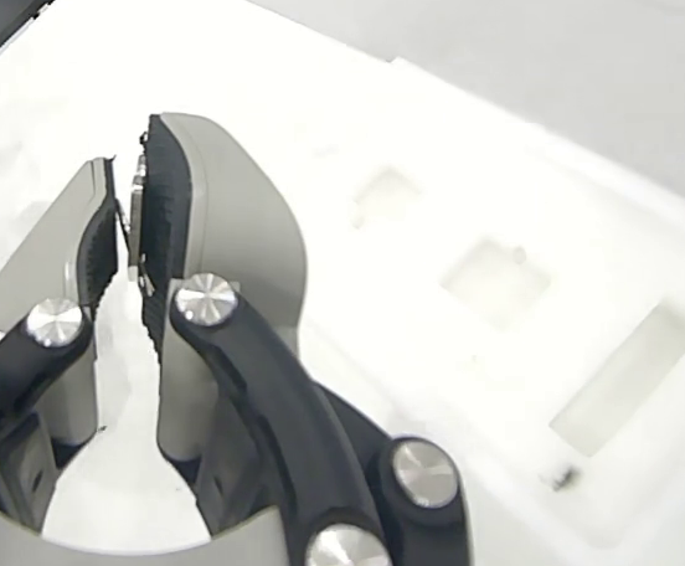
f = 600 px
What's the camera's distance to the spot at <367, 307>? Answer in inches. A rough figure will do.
17
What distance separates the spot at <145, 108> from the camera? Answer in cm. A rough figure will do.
57
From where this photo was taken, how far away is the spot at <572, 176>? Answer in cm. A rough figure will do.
44
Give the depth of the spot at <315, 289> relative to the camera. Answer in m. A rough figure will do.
0.44
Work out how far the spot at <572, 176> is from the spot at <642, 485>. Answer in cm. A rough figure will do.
18
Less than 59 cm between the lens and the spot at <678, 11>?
No.
